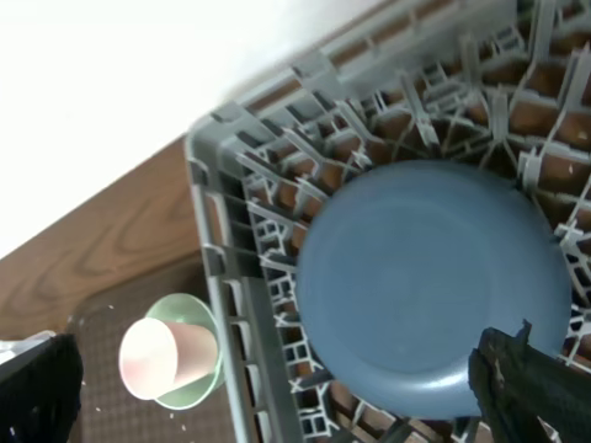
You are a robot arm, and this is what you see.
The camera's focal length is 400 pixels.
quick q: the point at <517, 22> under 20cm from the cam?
no
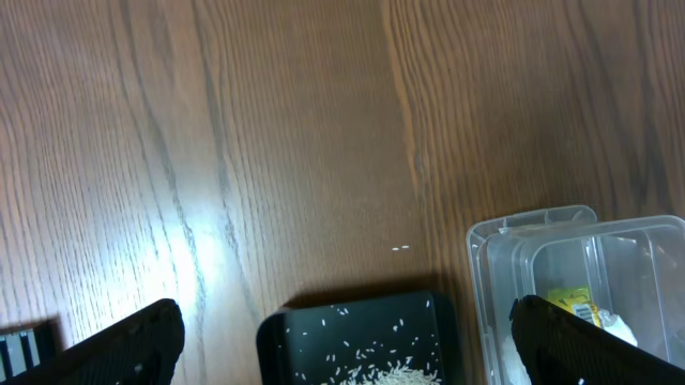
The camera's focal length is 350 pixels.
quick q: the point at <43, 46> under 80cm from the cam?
yes
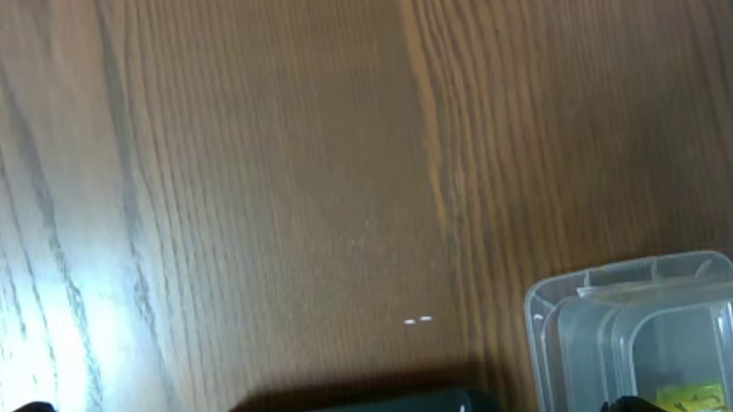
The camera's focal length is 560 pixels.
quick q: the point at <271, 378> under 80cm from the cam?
yes
